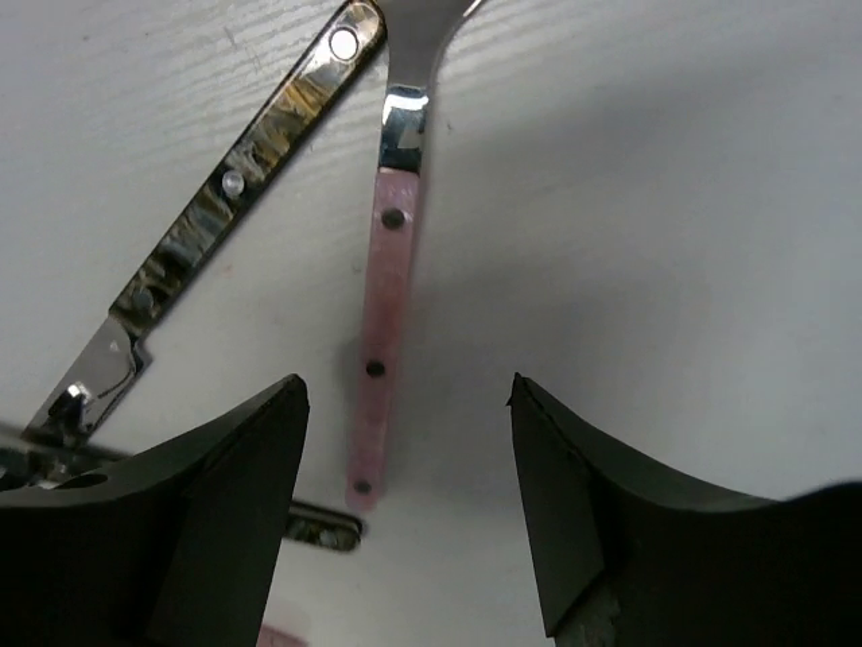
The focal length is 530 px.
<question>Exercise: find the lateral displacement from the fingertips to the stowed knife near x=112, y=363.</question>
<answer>left: 10.1 centimetres</answer>
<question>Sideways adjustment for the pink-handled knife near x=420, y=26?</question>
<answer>right: 0.3 centimetres</answer>
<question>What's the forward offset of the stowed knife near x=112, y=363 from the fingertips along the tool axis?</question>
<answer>2.0 centimetres</answer>
